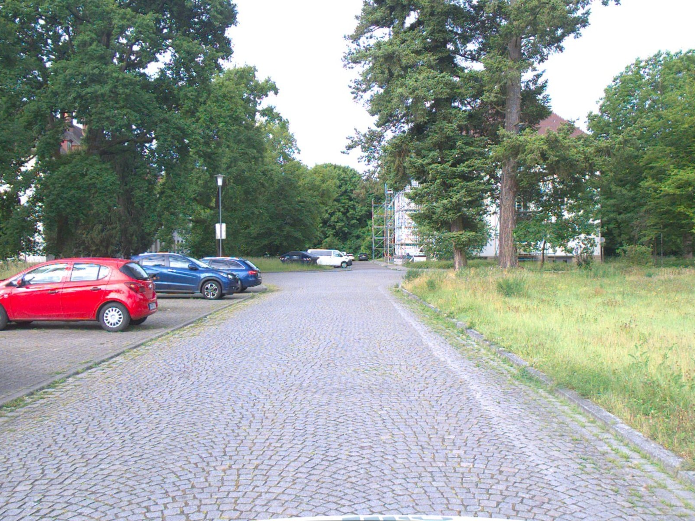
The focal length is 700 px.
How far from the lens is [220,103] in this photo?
45.2 m

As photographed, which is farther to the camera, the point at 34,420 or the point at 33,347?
the point at 33,347

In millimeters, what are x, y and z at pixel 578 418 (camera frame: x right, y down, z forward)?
(2143, 1398, 6465)

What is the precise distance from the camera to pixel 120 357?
1126 centimetres

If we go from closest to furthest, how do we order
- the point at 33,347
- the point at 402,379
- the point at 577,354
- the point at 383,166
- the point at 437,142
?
the point at 402,379 < the point at 577,354 < the point at 33,347 < the point at 437,142 < the point at 383,166

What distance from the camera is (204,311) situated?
19193 millimetres

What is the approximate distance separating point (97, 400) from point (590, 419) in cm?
505

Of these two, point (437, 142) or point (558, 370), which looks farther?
point (437, 142)

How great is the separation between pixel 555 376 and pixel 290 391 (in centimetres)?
299

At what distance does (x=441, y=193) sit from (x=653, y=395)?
100 ft

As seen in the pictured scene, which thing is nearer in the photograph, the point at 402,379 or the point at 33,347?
the point at 402,379

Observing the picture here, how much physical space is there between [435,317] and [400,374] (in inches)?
336

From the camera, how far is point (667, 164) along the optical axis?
1686 inches

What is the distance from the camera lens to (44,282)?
14.8m

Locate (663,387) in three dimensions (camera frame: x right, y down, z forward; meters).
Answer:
(2.95, 1.14, 6.51)

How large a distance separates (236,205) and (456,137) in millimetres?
46350

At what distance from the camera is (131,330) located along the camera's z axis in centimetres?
1495

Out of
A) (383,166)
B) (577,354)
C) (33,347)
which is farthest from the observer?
(383,166)

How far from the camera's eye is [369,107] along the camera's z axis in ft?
140

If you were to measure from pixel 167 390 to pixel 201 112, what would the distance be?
127 ft

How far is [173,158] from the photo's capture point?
149 feet

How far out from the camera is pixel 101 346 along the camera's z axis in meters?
12.3

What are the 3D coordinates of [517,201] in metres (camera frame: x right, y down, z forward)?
(10.24, -3.39, 41.99)
